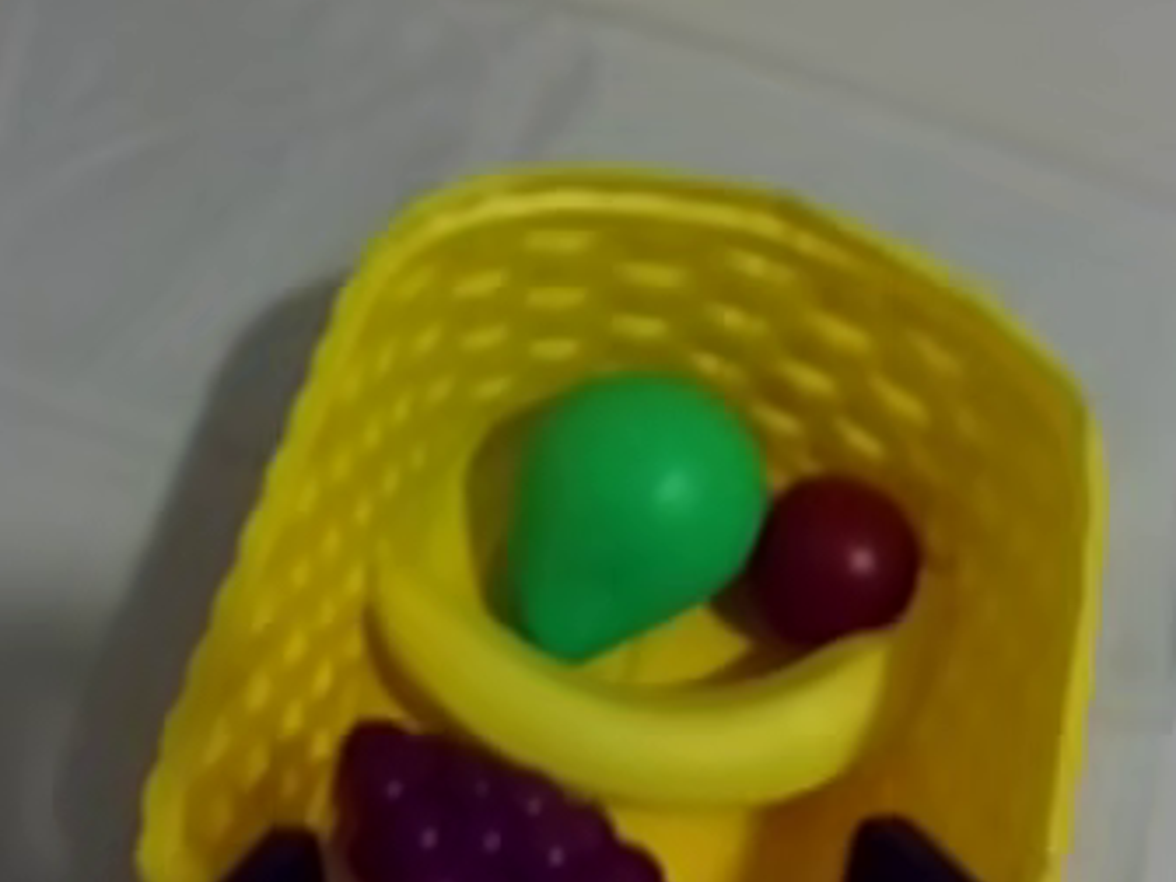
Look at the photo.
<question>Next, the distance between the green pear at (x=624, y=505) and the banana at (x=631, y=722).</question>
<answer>About 5.9 centimetres.</answer>
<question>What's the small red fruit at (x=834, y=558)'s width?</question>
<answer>About 5.3 centimetres.</answer>
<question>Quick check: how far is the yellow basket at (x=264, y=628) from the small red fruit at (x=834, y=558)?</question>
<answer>About 16.6 centimetres.</answer>
